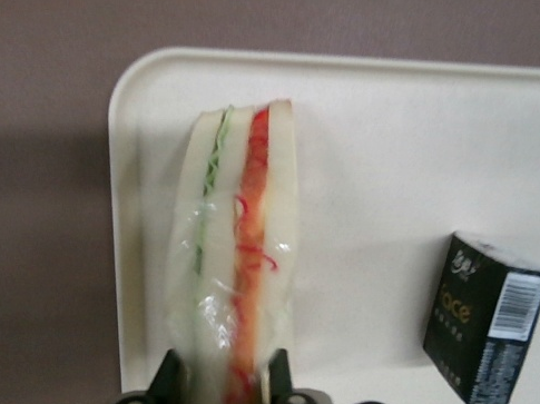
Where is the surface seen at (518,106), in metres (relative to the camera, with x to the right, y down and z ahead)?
(0.134, -0.052, 0.227)

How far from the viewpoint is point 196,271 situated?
0.454 feet

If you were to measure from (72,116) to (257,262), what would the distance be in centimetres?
13.5

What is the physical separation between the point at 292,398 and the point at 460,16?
0.200 meters

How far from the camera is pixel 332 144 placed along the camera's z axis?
0.223 meters

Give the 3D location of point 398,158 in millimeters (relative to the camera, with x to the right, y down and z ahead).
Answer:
(68, -23, 228)

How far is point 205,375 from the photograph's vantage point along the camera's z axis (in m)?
0.134

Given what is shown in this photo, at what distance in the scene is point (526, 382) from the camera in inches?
10.38

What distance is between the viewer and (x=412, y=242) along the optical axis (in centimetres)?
23.8

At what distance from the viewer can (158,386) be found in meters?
0.128

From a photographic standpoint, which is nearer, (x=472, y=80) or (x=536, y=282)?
(x=536, y=282)

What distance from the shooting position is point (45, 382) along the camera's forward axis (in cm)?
24.1

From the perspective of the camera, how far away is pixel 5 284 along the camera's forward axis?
22.8cm

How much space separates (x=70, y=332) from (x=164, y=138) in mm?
117

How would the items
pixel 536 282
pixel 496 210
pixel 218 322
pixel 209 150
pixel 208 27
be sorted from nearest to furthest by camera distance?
pixel 218 322 → pixel 209 150 → pixel 536 282 → pixel 208 27 → pixel 496 210

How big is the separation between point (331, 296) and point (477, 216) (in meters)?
0.093

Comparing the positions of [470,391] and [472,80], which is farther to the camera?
[472,80]
